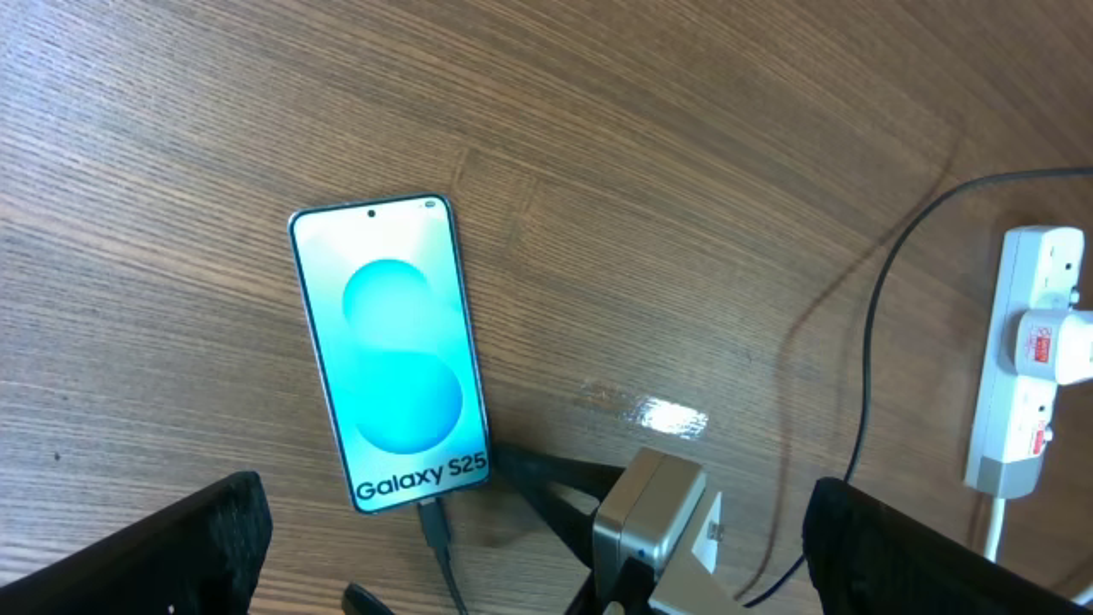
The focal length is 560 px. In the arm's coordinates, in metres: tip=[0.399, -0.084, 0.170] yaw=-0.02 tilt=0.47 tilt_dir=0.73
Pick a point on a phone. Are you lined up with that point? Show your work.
Phone: at (373, 248)
Where the gripper would land: (415, 329)
Gap right in the image ≈ -0.018 m
Gap up in the image ≈ 0.038 m
Image right, in the arm's axes = (cos(yaw), sin(yaw)) = (cos(-0.02), sin(-0.02)) = (1.000, -0.020)
Image up, in the arm's axes = (-sin(yaw), cos(yaw)) = (0.020, 1.000)
Move = gap right × image right + gap up × image up = -0.018 × (1.000, -0.020) + 0.038 × (0.020, 1.000) = (-0.017, 0.038) m
Goal = tip + move = (0.399, -0.084) + (-0.017, 0.038) = (0.382, -0.046) m
Distance to move = √((-0.017)² + 0.038²) = 0.042 m
Lined up (within 0.02 m)? 0.042 ≥ 0.02, so no
